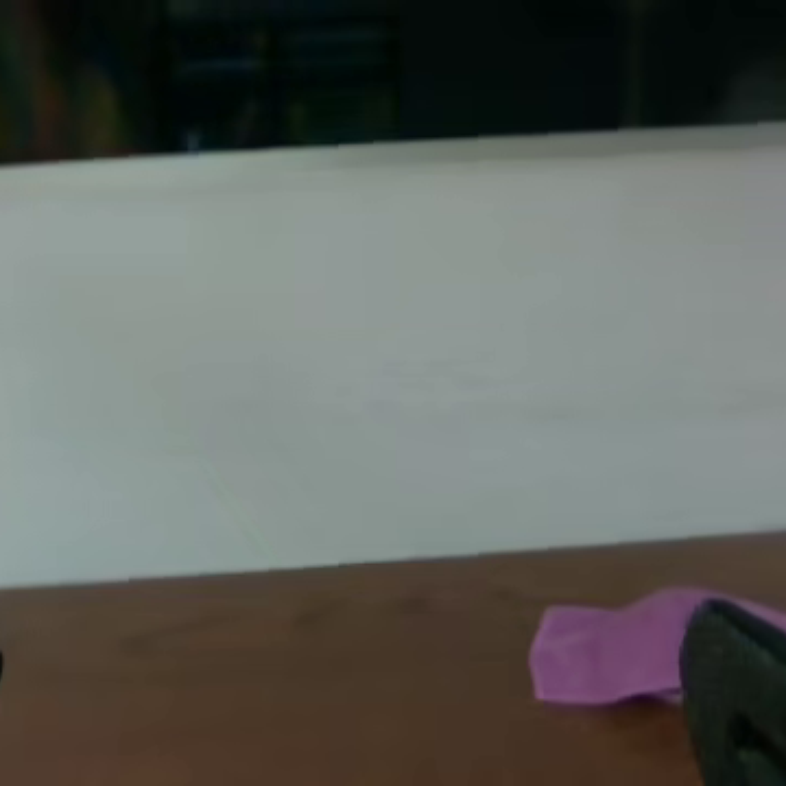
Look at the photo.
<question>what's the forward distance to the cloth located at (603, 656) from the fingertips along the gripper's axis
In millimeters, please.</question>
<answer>282</answer>
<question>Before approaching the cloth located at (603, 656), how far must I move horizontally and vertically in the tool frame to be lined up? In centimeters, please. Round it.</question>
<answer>right: 18, down: 28</answer>
